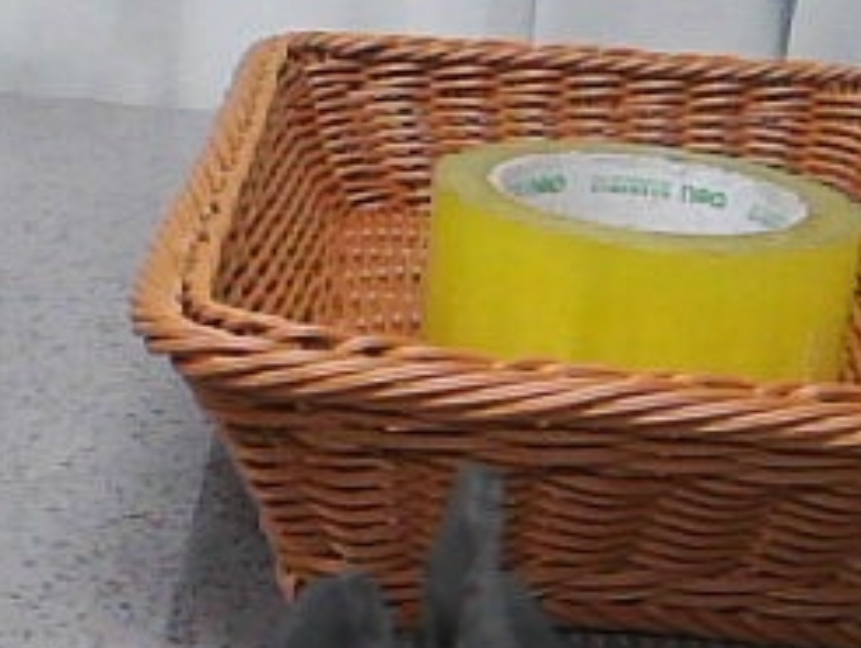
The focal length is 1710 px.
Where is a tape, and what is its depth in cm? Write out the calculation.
Pixel: (589, 250)
Opposite edges: (431, 236), (856, 277)
Apparent span = sqrt((856 - 431)^2 + (277 - 236)^2) = 427 px
Physical span: about 10.4 cm
Depth = focal length * physical span / apparent span = 1710 * 10.4 / 427 = 41.6 cm
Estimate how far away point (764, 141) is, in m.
0.612
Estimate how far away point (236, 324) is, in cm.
30.5
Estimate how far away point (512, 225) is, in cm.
40.4
